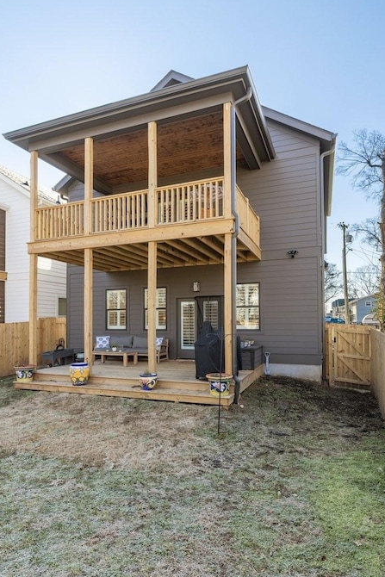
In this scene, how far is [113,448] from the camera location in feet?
15.9

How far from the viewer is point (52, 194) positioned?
65.2ft

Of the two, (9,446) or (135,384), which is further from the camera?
(135,384)

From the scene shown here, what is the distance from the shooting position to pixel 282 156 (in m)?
10.5

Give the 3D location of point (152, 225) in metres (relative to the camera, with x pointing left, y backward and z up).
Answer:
(0.87, -7.71, 1.33)

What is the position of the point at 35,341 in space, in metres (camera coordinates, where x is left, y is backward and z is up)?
(3.74, -8.56, -1.26)

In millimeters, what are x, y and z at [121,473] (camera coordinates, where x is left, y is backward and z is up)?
(810, -4072, -2072)

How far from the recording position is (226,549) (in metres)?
2.70

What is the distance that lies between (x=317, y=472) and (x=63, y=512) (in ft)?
9.02

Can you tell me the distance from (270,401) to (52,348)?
8096mm

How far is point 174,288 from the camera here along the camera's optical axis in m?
11.3

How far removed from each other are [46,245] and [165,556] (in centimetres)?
762

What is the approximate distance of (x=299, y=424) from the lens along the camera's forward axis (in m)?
6.26

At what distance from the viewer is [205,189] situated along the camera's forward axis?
7.49 m

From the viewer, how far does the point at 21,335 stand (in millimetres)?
10920

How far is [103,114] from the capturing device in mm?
7984

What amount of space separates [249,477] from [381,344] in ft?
14.3

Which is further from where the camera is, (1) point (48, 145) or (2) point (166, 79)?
(2) point (166, 79)

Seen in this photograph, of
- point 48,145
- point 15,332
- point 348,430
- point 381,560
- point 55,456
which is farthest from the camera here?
point 15,332

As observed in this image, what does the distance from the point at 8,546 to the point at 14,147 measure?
31.6 feet

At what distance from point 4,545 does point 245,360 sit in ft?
23.3

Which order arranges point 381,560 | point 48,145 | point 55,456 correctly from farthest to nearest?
1. point 48,145
2. point 55,456
3. point 381,560

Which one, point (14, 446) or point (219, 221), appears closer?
point (14, 446)
